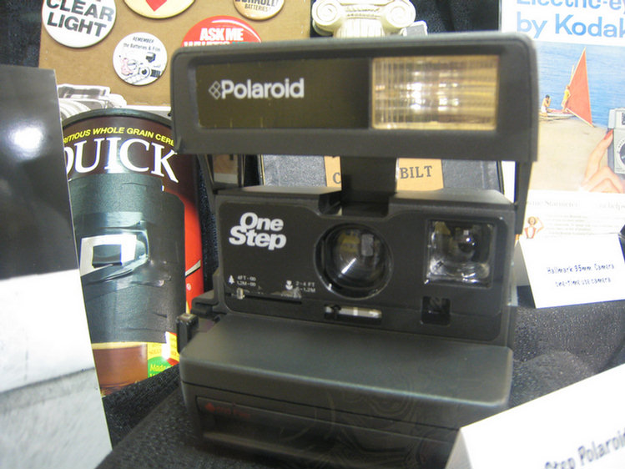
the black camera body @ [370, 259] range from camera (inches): 10.1
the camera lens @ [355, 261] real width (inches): 1.1
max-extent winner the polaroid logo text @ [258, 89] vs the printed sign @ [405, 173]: printed sign
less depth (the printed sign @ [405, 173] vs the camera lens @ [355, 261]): camera lens
